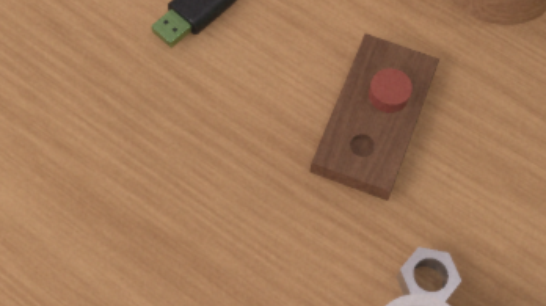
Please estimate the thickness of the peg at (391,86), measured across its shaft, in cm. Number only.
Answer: 1.6
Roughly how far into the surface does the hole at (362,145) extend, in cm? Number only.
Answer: 0.4
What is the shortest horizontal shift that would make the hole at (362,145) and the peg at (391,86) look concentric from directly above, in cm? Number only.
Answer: 2.5
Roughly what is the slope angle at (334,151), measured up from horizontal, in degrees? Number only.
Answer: 0
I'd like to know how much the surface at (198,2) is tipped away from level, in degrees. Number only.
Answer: 1
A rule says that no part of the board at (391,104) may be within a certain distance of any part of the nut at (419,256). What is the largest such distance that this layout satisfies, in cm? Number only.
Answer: 2.4
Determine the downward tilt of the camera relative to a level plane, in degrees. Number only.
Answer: 65
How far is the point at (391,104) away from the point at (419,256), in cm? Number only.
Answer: 6.0
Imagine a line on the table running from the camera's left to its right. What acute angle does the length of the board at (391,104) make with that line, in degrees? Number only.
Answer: 68
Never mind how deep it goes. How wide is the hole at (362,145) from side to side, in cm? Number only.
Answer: 1.0
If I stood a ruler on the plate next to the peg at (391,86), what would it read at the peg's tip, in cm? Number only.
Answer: 0.7
